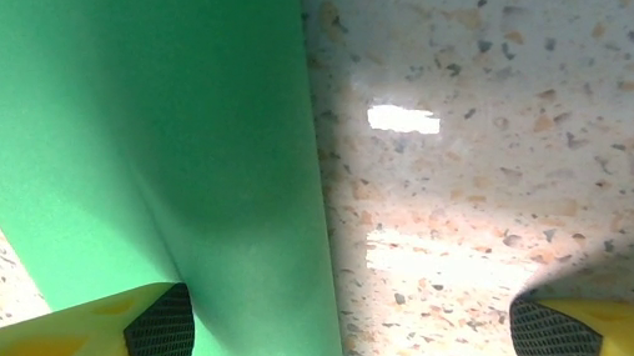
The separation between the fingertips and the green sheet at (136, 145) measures 5.1 centimeters.
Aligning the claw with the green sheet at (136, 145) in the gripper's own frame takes 4.0 centimeters left and 3.2 centimeters up.
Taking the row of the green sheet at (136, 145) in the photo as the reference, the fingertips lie below it.
